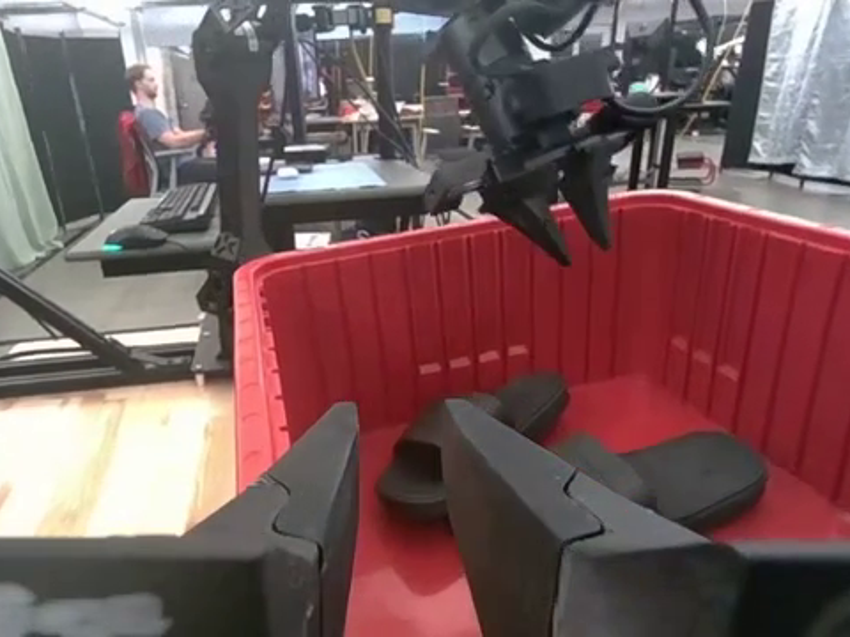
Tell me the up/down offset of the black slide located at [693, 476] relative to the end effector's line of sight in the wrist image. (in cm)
down: 20.9cm
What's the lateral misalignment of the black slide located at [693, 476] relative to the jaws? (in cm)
right: 25.5cm
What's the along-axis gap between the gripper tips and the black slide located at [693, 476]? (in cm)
27.5cm
